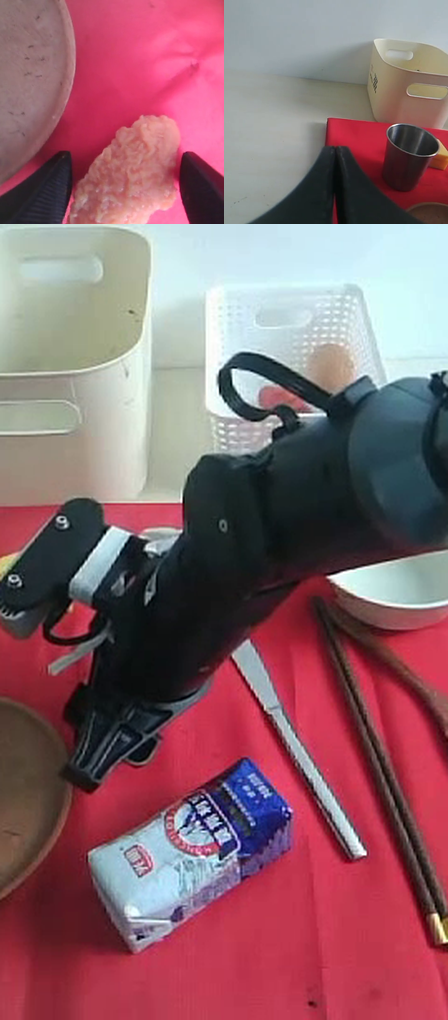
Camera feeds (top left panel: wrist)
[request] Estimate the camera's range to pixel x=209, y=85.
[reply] roughly 132 millimeters
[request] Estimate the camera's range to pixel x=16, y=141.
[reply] roughly 123 millimeters
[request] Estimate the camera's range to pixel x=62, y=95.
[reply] roughly 121 millimeters
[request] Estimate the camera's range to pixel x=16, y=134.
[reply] roughly 124 millimeters
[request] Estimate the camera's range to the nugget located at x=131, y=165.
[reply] roughly 109 millimeters
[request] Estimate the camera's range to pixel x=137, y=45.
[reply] roughly 135 millimeters
